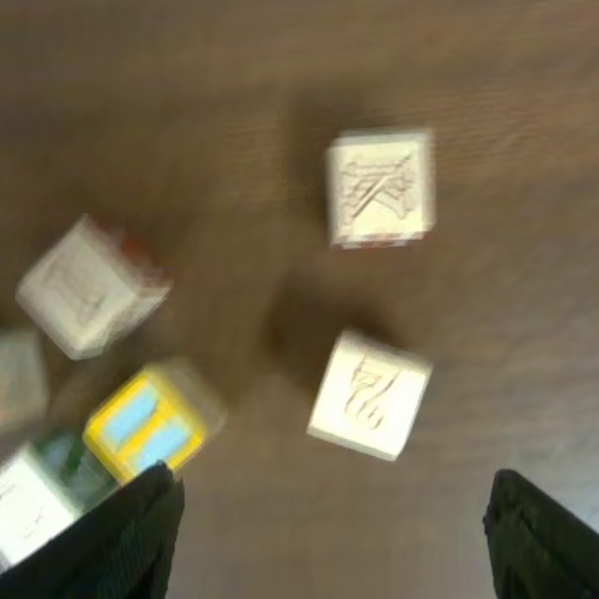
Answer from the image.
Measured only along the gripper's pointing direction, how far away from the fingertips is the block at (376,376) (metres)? Approximately 0.072 metres.
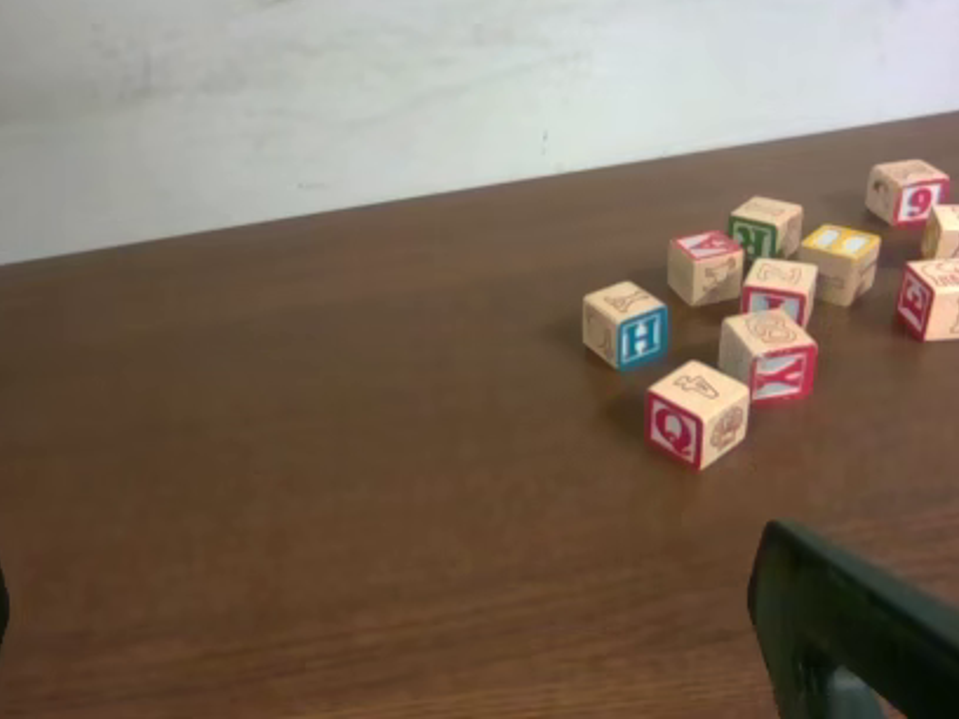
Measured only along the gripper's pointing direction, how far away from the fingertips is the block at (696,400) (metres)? Approximately 0.200 metres.
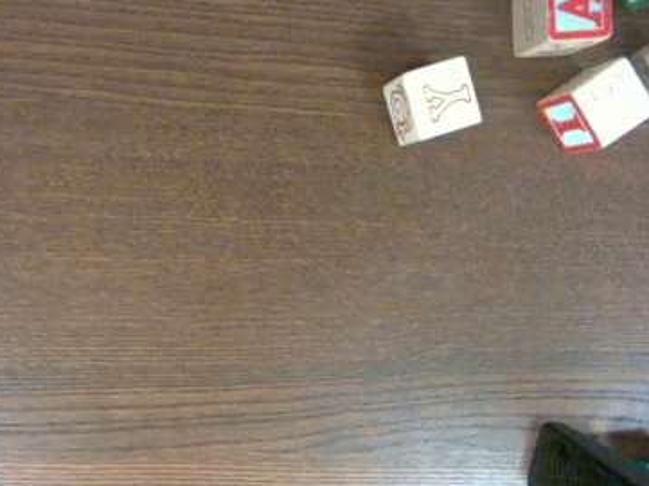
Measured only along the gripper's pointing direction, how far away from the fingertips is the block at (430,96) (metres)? Approximately 0.191 metres.
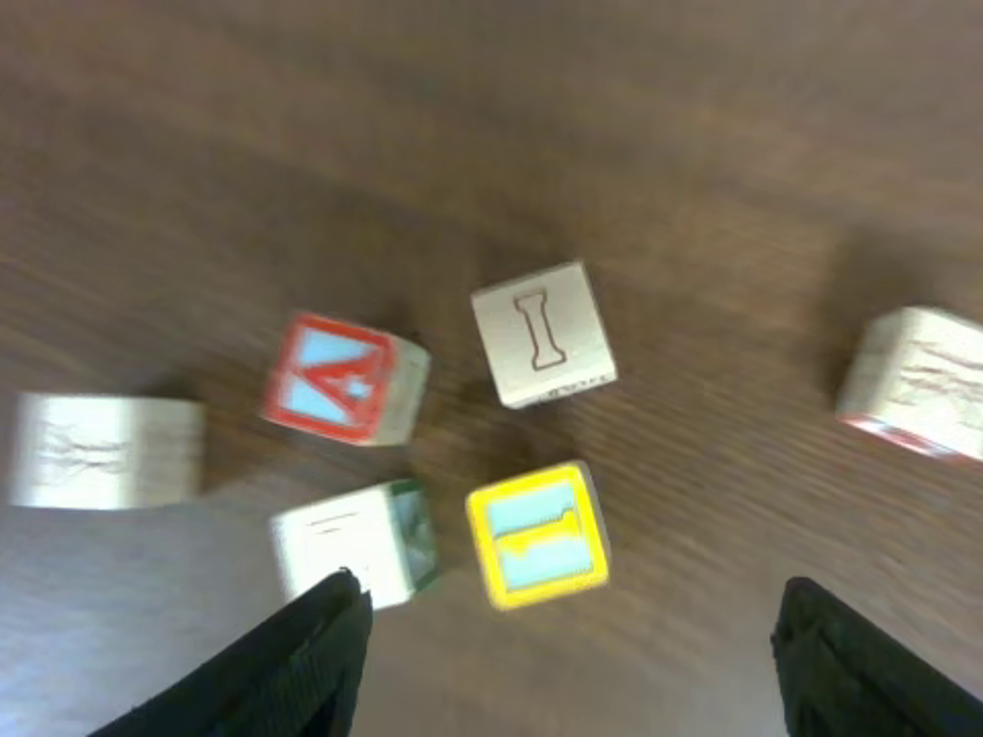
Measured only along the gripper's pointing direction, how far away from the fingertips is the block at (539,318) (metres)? Approximately 0.089 metres.
